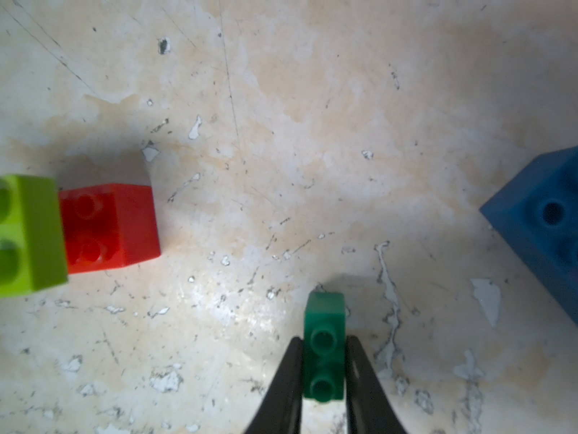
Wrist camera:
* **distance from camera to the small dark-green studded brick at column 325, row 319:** 8.3cm
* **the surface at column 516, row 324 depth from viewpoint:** 9.1cm
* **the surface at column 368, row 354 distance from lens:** 10.4cm
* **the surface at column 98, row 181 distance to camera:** 12.6cm
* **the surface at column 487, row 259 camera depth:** 9.2cm
